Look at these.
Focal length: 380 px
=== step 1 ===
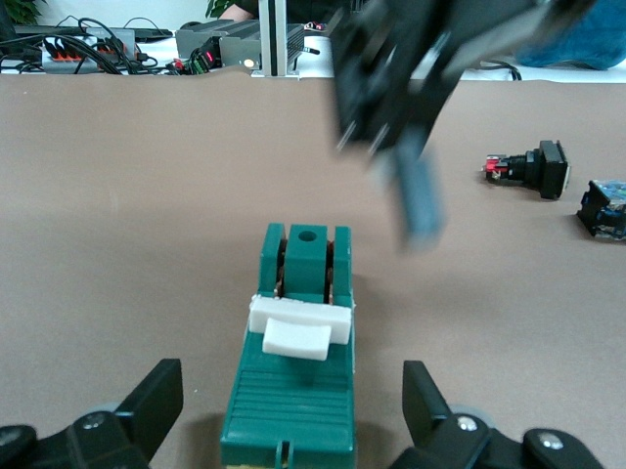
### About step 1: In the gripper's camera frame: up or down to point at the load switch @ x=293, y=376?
up

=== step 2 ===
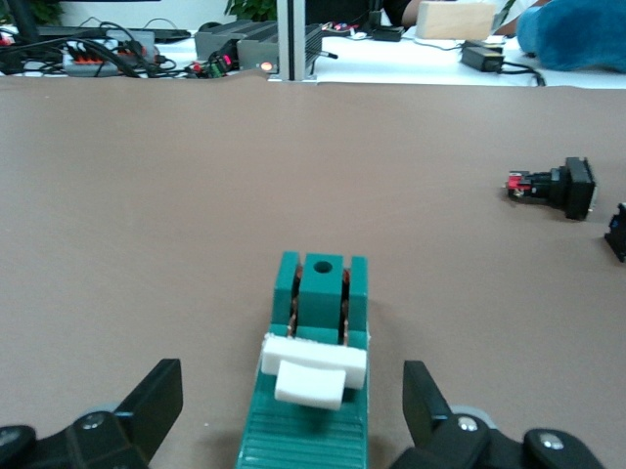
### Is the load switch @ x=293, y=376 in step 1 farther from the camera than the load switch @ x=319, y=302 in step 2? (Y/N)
N

